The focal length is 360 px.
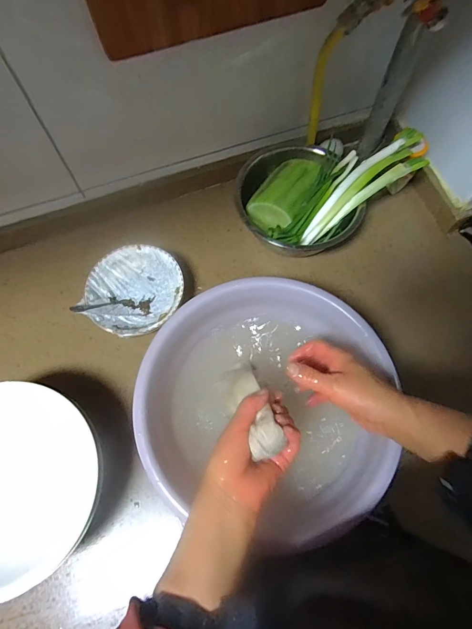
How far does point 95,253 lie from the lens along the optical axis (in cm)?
62.2

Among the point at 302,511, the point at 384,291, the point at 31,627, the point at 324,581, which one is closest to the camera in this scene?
the point at 324,581

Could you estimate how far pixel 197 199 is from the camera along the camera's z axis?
2.168 feet

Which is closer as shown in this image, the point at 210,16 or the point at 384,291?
the point at 210,16

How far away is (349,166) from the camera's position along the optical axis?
56.7cm

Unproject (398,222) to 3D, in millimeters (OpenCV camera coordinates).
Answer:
(294, -166, 643)

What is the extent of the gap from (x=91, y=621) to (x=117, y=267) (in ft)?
1.54

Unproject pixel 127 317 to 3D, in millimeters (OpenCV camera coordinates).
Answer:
(-164, 5, 540)

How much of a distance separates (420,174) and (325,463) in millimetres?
544

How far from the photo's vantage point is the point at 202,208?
652 mm

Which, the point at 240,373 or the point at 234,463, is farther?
the point at 240,373

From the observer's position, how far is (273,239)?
53.6 cm

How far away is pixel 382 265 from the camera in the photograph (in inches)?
23.69

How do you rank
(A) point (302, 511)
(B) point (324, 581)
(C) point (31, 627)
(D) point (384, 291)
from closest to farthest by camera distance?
(B) point (324, 581), (A) point (302, 511), (C) point (31, 627), (D) point (384, 291)

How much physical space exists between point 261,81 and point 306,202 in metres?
0.23

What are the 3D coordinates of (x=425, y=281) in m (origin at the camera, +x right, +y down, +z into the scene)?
(0.322, -0.055, 0.604)

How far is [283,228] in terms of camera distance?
57.3 cm

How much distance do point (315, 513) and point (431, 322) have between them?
0.36 metres

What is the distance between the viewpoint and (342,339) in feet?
1.56

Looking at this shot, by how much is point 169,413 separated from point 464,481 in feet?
1.05

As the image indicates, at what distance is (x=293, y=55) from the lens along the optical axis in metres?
0.56

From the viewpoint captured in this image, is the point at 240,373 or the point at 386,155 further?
the point at 386,155
